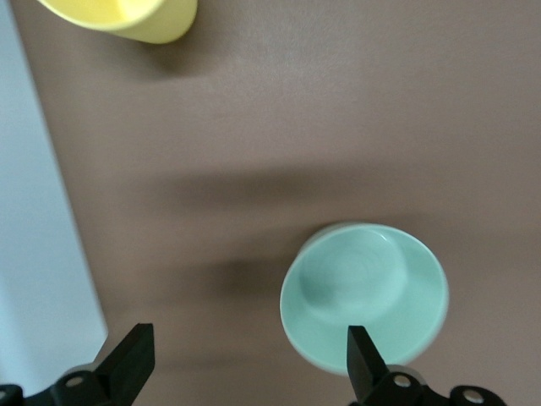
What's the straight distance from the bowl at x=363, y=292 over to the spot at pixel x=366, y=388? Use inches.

~6.9 inches

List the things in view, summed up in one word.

Containers

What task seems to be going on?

The gripper seems to be reaching toward the mint green bowl, perhaps to pick it up.

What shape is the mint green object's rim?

Round, like a circle

